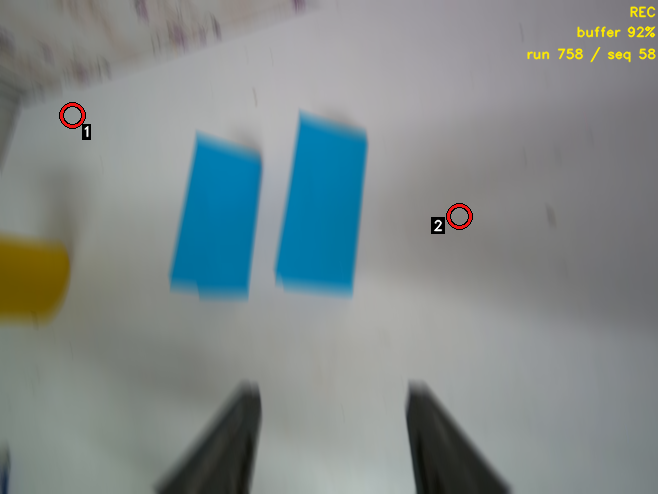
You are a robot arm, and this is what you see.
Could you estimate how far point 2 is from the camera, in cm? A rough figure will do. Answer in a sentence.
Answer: Point 2 is at a depth of 19 cm.
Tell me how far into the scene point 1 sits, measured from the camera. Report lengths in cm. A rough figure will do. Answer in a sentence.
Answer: Point 1 lies at roughly 43 cm from the camera.
